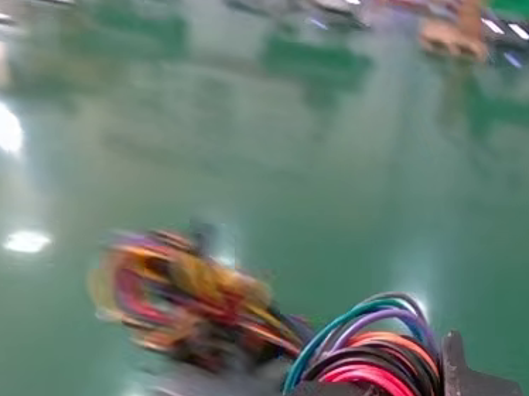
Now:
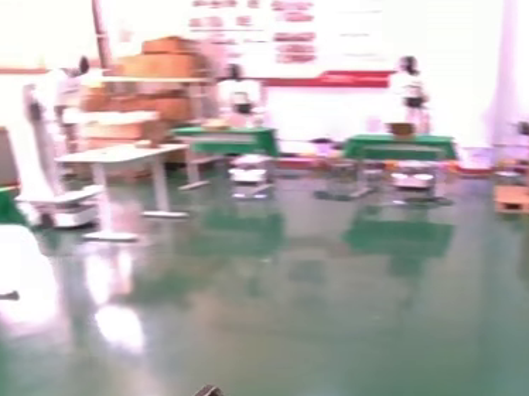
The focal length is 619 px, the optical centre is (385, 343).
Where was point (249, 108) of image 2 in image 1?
out of view
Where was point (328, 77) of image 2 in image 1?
out of view
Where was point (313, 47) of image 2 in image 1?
out of view
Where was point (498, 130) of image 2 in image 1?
out of view
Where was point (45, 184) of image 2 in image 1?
out of view
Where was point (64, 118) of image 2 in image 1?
out of view
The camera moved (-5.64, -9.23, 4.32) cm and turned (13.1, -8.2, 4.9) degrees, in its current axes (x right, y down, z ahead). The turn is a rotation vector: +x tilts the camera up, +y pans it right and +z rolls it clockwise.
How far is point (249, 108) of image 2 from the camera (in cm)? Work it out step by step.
In image 1: out of view, so can't triangulate
Estimated depth ~ 597.3 cm
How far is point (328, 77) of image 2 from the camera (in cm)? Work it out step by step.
In image 1: out of view, so can't triangulate
Estimated depth ~ 580.9 cm
